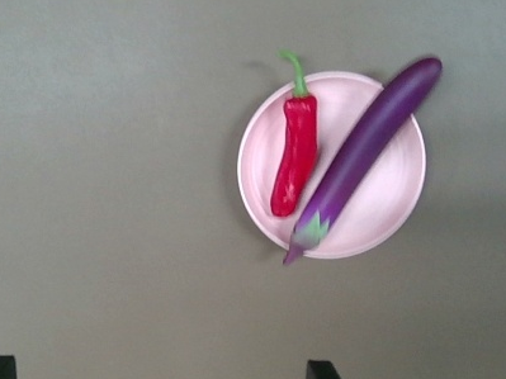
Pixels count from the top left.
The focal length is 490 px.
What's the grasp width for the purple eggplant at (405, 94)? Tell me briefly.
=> Roughly 3.4 cm.
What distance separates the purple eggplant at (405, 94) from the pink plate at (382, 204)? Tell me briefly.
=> Around 13.3 cm, point to point.
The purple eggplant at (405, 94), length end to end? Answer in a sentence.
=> That's around 24.7 cm.
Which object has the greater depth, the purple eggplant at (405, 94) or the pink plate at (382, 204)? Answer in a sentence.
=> The pink plate is more distant.
